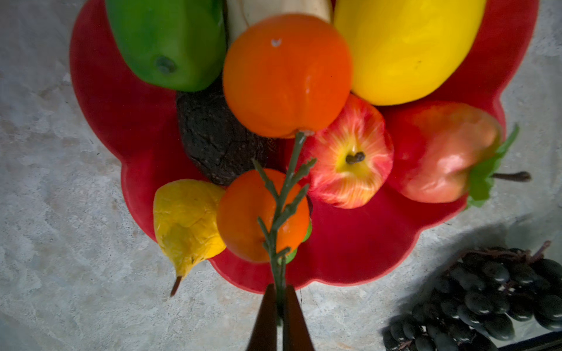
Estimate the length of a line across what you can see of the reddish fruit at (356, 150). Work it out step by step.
Actual size ~ 5.4 cm
Opposite edges: (313, 196), (384, 121)
Size in the image = sqrt((384 - 313)**2 + (196 - 121)**2) = 103 px
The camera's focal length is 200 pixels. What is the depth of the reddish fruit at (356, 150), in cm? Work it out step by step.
Depth = focal length * actual size / size in the image = 200 * 5.4 / 103 = 10.5 cm
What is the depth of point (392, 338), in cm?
24.7
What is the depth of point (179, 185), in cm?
12.1
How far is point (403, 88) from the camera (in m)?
0.099
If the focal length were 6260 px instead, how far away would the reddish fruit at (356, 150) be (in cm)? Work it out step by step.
Depth = focal length * actual size / size in the image = 6260 * 5.4 / 103 = 328.2 cm
